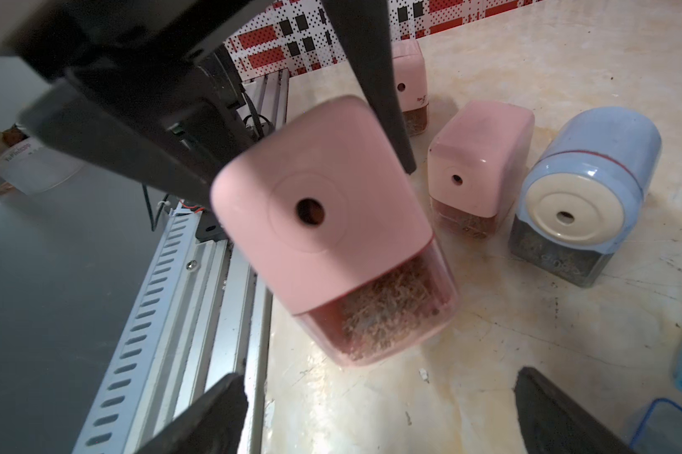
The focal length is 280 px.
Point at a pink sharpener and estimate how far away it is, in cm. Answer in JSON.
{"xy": [315, 202], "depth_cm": 7.9}
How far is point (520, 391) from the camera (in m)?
0.093
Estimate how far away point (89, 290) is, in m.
0.289
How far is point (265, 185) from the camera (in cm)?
7.3
